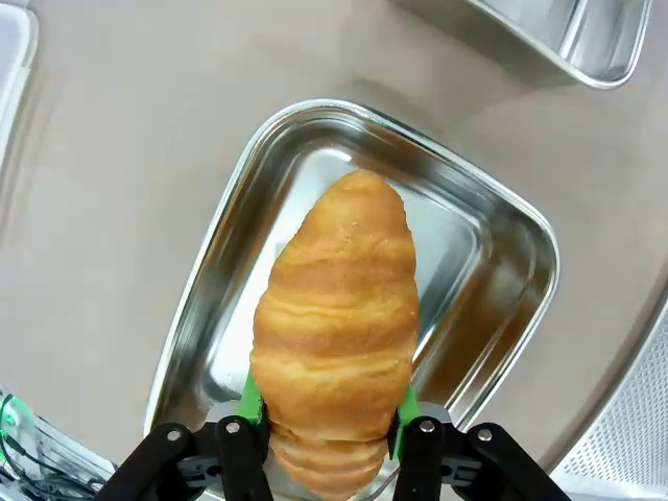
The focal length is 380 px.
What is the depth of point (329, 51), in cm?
15.7
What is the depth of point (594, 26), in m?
0.132
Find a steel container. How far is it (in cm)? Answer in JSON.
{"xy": [475, 245], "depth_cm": 17.7}
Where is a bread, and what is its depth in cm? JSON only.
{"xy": [336, 314], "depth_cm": 10.4}
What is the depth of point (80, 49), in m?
0.152
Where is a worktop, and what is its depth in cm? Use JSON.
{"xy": [105, 125], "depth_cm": 16.5}
